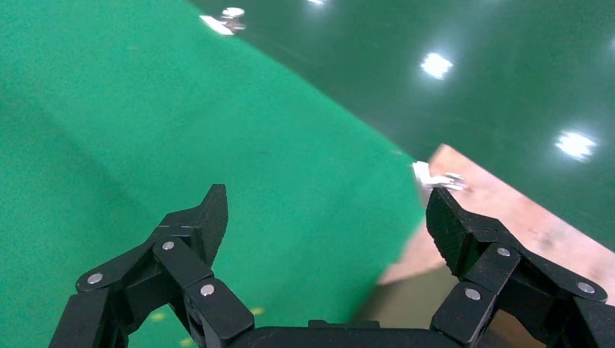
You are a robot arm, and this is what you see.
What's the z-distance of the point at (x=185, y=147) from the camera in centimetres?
By my estimate, the point at (x=185, y=147) is 46.0 cm from the camera.
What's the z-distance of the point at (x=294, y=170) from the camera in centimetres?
By my estimate, the point at (x=294, y=170) is 44.9 cm from the camera.
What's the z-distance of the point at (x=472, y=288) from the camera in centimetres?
By my estimate, the point at (x=472, y=288) is 8.3 cm from the camera.
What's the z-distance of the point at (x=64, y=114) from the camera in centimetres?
By my estimate, the point at (x=64, y=114) is 49.0 cm from the camera.
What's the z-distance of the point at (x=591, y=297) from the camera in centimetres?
By my estimate, the point at (x=591, y=297) is 8.4 cm from the camera.
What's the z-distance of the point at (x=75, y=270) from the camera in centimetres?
By my estimate, the point at (x=75, y=270) is 39.6 cm from the camera.
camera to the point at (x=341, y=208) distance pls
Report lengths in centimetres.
The camera sees the point at (x=341, y=208) at a depth of 42.4 cm.
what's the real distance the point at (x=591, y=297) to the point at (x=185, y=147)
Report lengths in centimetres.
The point at (x=185, y=147) lies at a distance from the point at (x=591, y=297) of about 46.2 cm.
